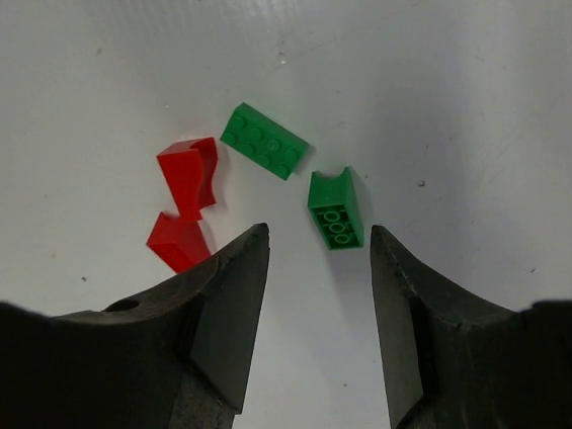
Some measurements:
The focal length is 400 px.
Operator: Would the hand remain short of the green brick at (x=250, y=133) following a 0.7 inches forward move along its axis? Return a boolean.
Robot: true
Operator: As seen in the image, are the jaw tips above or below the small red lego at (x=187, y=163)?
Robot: below
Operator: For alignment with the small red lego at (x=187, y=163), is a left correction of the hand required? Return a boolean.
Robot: true
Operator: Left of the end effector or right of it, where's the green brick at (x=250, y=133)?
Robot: left
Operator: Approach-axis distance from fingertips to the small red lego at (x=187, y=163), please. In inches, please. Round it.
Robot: around 1 inch
